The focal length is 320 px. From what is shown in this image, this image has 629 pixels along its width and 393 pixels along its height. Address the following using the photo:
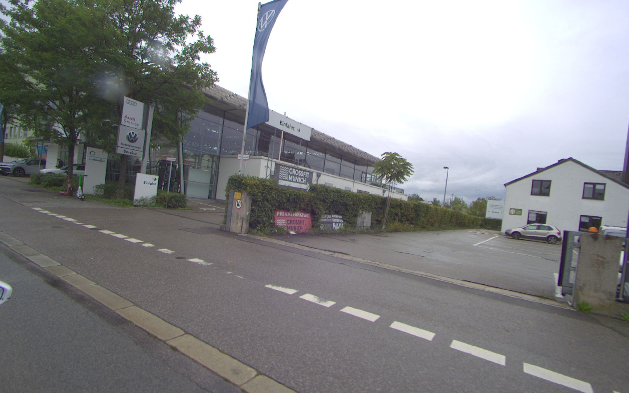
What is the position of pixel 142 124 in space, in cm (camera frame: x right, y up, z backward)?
(-808, 361, -1504)

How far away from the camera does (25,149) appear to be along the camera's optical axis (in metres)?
44.5

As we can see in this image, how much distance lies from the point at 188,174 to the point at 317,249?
21.0m

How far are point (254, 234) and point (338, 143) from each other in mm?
24237

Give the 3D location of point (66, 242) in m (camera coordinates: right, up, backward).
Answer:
(-5.16, -0.74, -6.68)

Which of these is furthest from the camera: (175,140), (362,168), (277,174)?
(362,168)

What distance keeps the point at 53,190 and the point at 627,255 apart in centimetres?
2411

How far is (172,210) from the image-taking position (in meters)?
15.1

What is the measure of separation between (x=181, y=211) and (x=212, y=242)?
7.94 m

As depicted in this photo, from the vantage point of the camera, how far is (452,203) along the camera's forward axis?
2671 inches

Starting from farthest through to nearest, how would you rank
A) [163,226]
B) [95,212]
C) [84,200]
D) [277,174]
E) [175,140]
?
[175,140]
[84,200]
[95,212]
[277,174]
[163,226]

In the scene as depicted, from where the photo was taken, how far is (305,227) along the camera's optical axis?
491 inches

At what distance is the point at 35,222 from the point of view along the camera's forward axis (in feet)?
28.9

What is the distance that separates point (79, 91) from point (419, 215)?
2360cm

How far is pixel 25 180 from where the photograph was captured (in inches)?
982

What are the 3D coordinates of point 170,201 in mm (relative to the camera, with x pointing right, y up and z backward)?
(-7162, 185, -15976)

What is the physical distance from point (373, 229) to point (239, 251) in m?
11.4

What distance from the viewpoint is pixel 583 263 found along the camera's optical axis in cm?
539

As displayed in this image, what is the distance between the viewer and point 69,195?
56.0ft

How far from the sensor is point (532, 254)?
54.0 feet

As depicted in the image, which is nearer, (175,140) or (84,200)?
(84,200)

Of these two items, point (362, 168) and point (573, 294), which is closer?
point (573, 294)

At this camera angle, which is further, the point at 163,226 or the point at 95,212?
the point at 95,212
